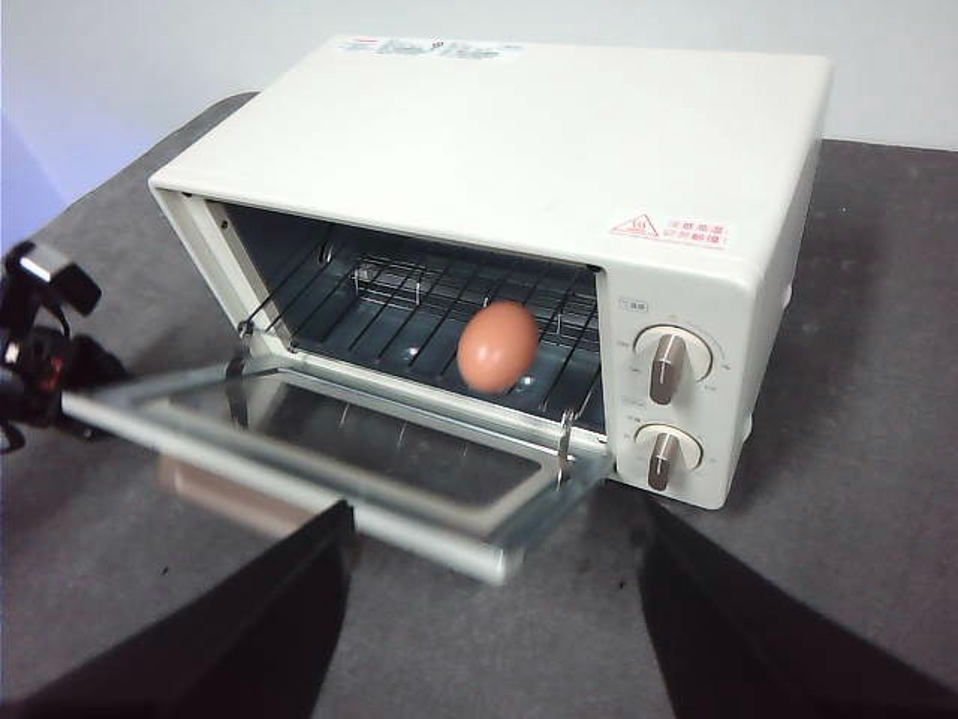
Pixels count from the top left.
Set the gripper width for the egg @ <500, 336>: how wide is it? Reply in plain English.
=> My estimate is 2.3 in.
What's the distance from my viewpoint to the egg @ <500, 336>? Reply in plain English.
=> Looks like 15.9 in.
